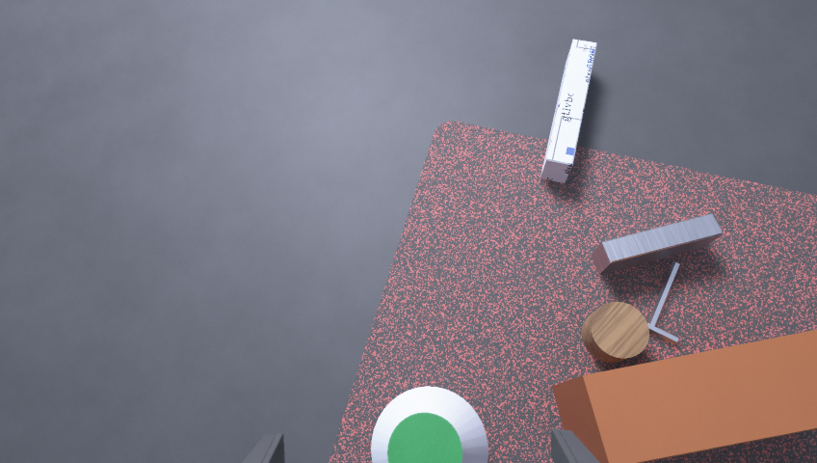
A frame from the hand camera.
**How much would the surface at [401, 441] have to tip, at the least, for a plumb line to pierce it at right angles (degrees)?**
0°

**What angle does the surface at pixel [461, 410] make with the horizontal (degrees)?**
58°

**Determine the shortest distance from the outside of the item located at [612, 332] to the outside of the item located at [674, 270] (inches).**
0.2 inches

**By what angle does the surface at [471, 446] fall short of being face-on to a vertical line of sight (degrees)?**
58°

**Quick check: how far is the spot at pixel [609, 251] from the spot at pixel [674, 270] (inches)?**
2.1 inches

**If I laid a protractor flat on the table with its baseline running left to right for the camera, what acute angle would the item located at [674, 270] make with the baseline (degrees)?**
60°

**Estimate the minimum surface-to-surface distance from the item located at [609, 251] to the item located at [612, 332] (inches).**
0.9 inches

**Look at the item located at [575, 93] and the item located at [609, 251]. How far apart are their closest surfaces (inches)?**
2.2 inches

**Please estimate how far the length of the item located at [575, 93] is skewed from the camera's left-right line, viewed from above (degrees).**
74°

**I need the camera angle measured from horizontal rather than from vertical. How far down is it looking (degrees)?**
69°

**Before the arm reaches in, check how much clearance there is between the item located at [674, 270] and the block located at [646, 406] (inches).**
0.4 inches

